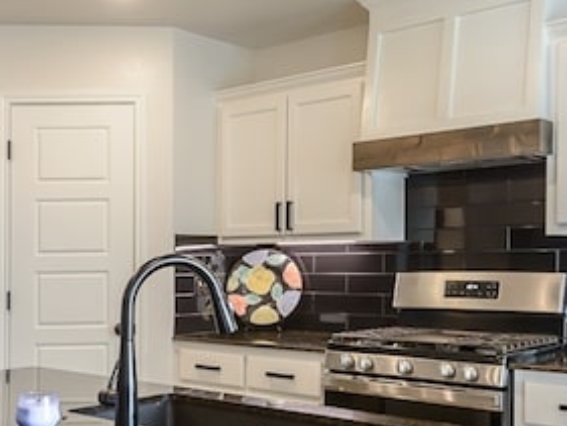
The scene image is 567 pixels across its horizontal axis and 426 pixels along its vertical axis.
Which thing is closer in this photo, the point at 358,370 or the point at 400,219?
the point at 358,370

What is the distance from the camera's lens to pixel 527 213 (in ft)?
11.8

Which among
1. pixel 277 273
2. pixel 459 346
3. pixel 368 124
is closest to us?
pixel 459 346

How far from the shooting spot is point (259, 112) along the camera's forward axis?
13.5 ft

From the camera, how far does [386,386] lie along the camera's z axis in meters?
3.20

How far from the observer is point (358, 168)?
11.9 feet

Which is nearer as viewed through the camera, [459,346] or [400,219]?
[459,346]

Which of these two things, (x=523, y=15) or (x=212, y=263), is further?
(x=212, y=263)

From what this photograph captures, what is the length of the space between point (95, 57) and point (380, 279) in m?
1.79

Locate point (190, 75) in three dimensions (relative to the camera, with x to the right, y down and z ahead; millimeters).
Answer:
(-479, -697, 4168)

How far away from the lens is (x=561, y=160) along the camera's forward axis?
128 inches

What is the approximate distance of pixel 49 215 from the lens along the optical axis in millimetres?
3979

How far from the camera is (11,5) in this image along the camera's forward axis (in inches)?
145

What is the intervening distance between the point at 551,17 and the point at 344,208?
1.16m

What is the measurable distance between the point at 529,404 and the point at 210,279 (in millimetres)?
1666

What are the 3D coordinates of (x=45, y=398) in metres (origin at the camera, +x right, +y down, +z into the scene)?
(-0.49, 0.39, 1.63)

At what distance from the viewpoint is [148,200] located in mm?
4024

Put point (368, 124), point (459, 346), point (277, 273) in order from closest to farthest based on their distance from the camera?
point (459, 346)
point (368, 124)
point (277, 273)

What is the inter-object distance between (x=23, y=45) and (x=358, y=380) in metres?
2.31

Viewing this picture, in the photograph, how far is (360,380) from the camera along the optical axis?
3.28 metres

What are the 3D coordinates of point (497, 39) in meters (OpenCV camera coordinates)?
(0.83, -0.68, 3.36)

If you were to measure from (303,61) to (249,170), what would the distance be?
693 mm

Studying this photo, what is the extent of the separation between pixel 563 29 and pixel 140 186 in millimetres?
2002
